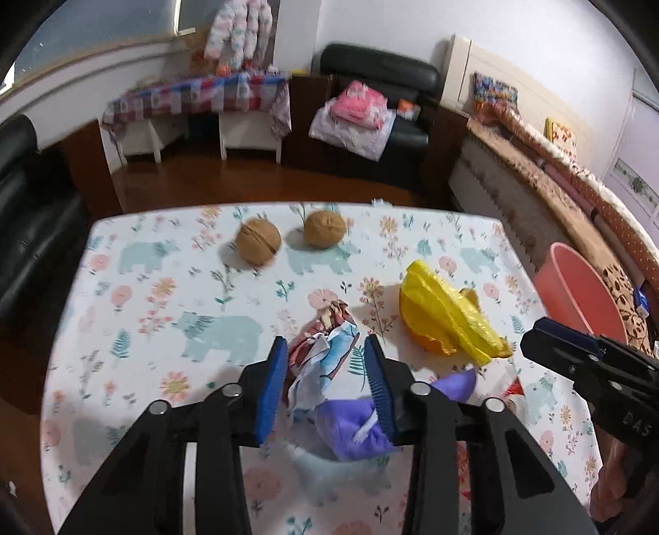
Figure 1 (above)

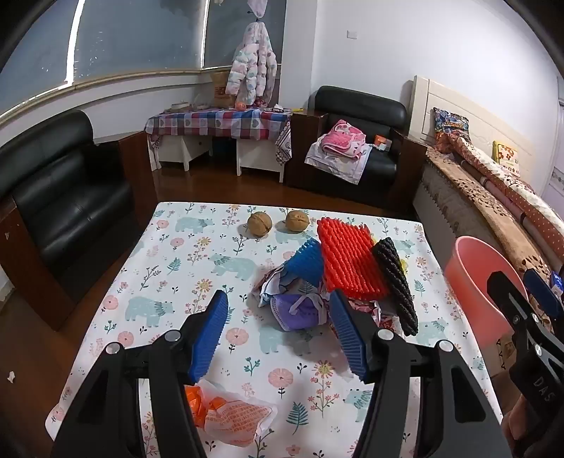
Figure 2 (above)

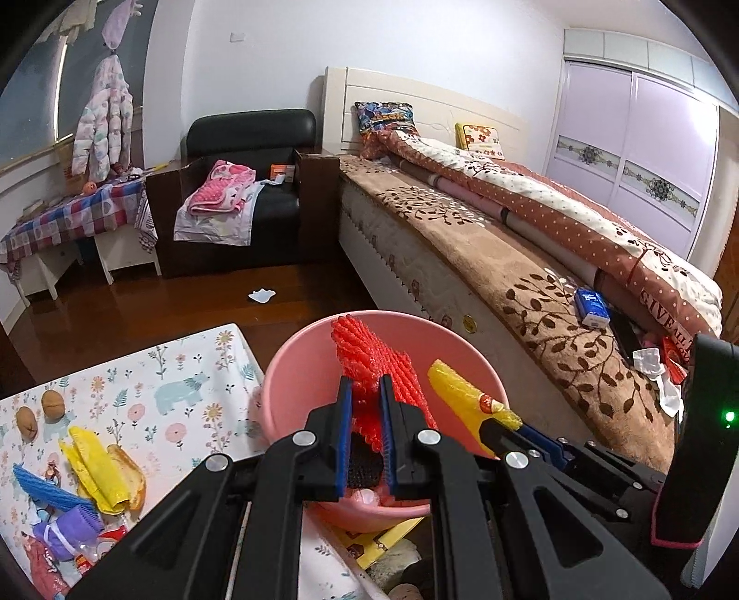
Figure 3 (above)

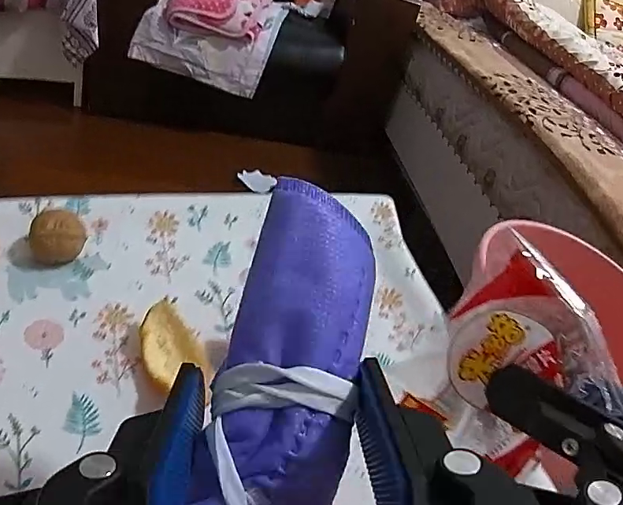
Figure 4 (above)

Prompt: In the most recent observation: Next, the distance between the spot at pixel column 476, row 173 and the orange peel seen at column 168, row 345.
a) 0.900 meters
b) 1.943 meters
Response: a

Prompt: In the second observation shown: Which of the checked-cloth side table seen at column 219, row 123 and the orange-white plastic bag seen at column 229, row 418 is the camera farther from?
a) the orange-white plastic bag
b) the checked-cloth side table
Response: b

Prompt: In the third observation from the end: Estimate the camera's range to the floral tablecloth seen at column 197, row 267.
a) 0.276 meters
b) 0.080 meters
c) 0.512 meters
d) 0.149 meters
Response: a

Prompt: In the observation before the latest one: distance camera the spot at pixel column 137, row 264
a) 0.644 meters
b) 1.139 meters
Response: b

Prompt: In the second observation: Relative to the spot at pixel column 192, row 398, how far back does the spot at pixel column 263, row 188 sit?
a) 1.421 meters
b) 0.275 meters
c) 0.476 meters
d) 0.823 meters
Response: a

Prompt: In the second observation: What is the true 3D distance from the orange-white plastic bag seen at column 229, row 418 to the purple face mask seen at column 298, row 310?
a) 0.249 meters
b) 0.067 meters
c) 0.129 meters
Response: c

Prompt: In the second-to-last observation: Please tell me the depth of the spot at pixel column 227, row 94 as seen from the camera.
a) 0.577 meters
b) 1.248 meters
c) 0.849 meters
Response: b

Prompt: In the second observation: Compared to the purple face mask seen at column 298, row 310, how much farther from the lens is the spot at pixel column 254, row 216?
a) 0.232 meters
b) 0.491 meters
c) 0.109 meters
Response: c

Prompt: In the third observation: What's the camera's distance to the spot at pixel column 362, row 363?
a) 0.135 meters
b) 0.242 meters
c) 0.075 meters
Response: a

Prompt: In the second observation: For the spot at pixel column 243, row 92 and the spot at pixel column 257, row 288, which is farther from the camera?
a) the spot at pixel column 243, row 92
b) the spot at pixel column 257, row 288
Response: a

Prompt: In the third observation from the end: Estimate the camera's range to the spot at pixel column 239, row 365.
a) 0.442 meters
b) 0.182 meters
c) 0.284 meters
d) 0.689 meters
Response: b

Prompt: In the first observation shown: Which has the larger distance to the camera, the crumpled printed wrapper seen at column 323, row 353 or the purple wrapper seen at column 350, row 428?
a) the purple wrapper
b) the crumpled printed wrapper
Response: b

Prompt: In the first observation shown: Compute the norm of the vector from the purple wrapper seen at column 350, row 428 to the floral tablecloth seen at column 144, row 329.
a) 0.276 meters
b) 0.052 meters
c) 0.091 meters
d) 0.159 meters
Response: d

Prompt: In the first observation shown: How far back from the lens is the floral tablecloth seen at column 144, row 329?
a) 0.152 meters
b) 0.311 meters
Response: a

